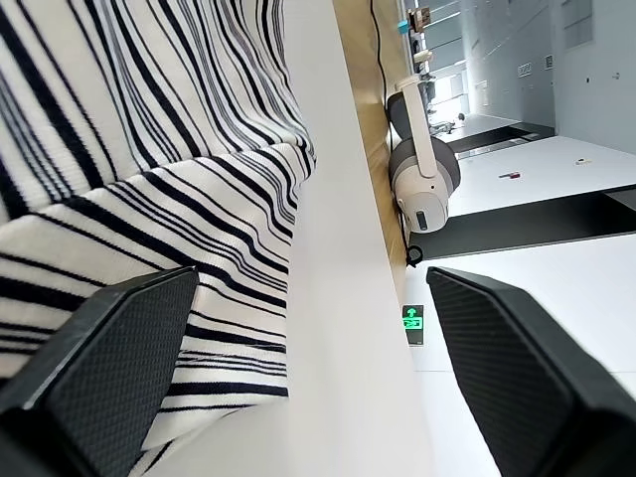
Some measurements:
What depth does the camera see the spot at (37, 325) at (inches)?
2.7 inches

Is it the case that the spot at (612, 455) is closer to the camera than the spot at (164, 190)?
Yes

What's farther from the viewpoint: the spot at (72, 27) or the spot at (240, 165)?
The spot at (240, 165)

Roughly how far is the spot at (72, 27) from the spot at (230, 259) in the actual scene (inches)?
3.2 inches

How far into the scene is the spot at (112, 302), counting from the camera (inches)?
2.5 inches

